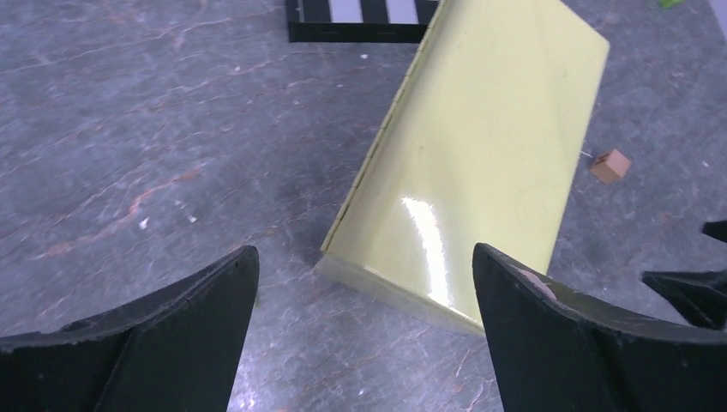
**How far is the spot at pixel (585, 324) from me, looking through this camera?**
Estimated at 0.07 m.

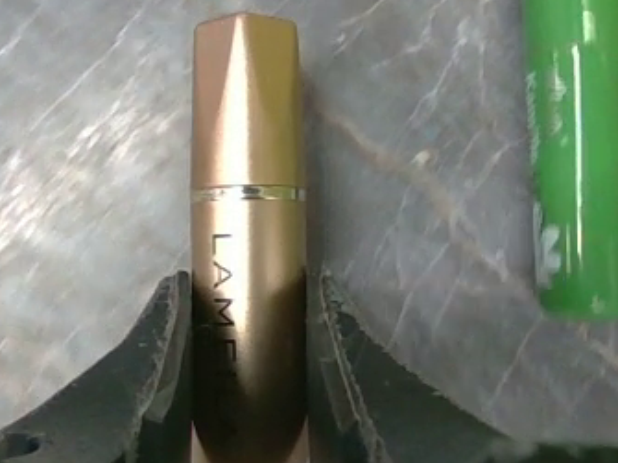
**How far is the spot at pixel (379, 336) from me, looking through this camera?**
Estimated at 0.17 m.

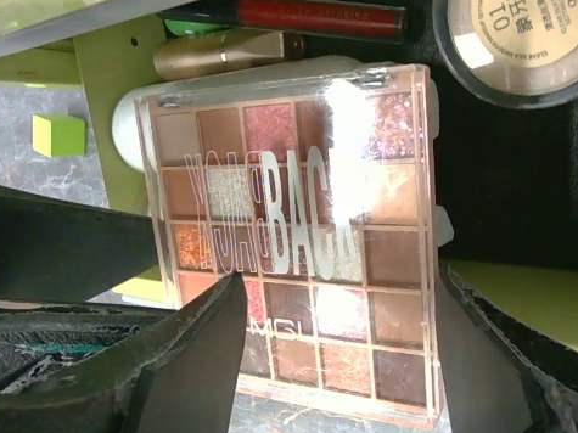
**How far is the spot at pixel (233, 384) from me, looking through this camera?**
Estimated at 0.13 m.

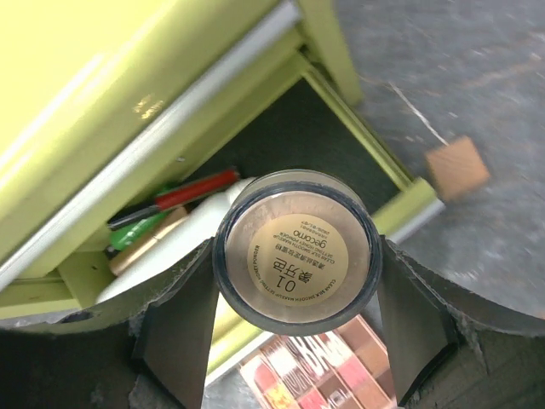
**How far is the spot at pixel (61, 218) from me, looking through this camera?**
Estimated at 0.20 m.

